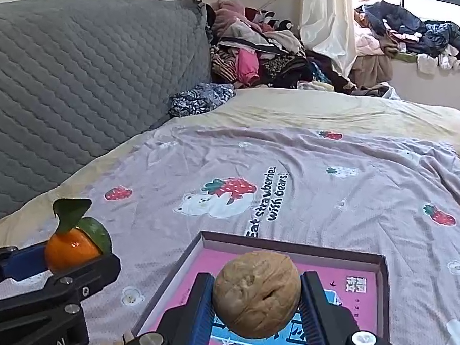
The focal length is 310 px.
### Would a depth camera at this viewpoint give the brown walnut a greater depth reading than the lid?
no

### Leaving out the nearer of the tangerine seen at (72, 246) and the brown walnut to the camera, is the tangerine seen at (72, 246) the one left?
yes

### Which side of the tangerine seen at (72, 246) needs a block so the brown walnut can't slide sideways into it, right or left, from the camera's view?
right

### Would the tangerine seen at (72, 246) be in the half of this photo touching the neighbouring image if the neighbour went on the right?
no

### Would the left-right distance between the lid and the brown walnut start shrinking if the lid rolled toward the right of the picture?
no

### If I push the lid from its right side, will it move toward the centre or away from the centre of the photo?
toward the centre

